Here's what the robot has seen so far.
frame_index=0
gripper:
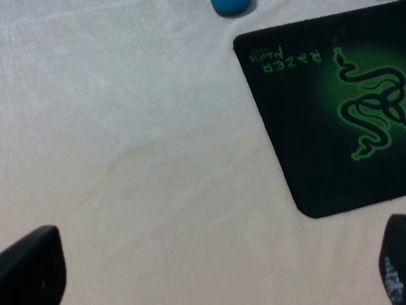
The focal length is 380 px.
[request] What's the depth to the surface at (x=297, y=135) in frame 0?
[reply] 15.9 inches
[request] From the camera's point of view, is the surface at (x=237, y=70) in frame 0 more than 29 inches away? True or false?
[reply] false
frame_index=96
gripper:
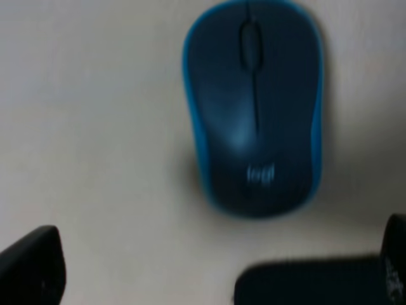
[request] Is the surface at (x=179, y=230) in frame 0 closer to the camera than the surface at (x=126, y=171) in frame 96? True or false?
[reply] false
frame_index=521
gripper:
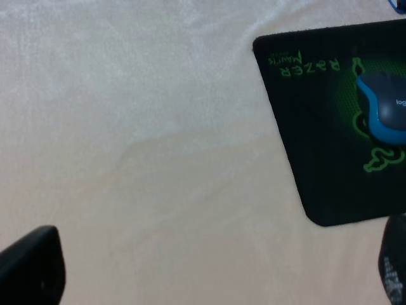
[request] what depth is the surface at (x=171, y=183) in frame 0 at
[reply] 15.0 inches
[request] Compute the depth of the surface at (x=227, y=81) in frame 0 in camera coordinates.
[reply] 17.5 inches
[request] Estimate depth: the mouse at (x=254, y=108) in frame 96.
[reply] 5.9 inches
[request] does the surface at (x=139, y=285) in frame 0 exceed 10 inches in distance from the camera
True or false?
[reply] true
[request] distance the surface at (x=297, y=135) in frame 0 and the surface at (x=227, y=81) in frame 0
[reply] 4.1 inches
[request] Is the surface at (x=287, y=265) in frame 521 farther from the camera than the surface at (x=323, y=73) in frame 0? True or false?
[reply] false
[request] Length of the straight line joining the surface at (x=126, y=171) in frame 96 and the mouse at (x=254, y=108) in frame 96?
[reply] 3.1 inches
